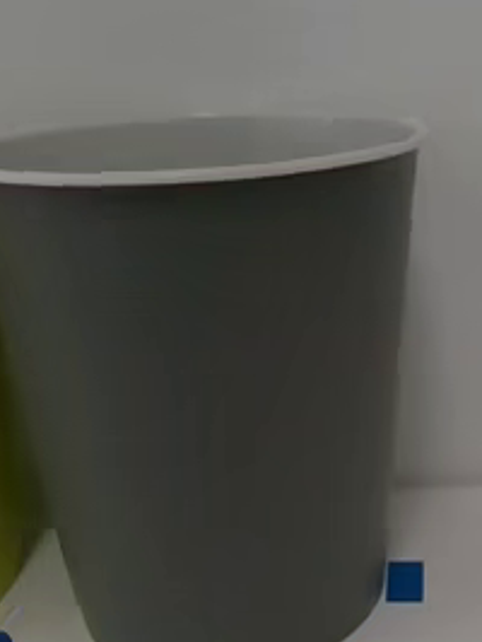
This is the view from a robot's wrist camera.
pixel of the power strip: not in the image
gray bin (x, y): (227, 397)
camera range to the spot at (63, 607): 49.5 centimeters
